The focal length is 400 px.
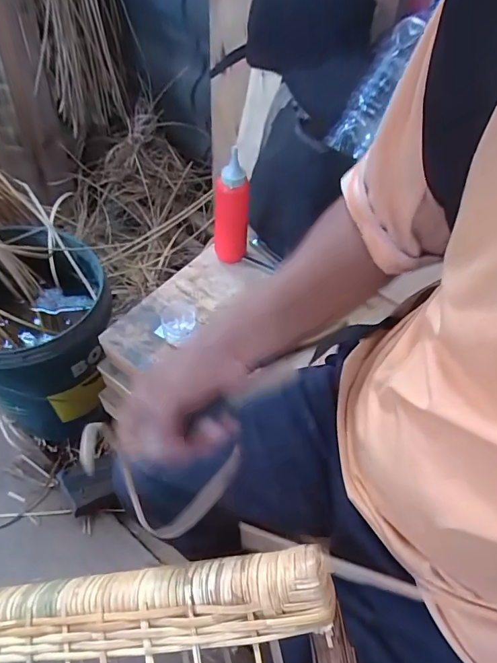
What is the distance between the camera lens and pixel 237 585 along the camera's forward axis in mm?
284

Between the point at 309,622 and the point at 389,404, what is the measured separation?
0.183m

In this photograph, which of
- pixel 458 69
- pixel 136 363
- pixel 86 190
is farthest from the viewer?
pixel 86 190

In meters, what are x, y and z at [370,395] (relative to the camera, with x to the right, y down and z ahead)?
(0.110, 0.064, 0.366)

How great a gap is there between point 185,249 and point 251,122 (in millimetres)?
430

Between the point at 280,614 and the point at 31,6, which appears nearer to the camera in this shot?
the point at 280,614

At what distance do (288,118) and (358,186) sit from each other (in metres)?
0.411

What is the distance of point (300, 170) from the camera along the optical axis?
661 millimetres

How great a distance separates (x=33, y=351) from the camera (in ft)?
1.986

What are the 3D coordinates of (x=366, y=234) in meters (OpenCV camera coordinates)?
(0.098, -0.071, 0.372)

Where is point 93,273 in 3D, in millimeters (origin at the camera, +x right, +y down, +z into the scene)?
(-299, -94, 803)

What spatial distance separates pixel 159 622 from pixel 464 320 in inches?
12.79

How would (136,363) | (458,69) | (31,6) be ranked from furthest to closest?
(31,6) → (136,363) → (458,69)

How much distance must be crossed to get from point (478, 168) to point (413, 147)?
0.066 metres

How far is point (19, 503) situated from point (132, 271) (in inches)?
27.44

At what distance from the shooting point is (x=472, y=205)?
0.256 m

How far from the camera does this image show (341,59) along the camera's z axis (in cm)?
73.2

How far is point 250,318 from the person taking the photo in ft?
1.244

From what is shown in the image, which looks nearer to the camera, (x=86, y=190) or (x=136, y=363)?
(x=136, y=363)

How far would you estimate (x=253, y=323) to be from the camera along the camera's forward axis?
0.379 m

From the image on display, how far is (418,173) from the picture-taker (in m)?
0.307

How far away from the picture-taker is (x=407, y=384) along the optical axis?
1.008 ft

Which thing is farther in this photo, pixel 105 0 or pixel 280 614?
pixel 105 0
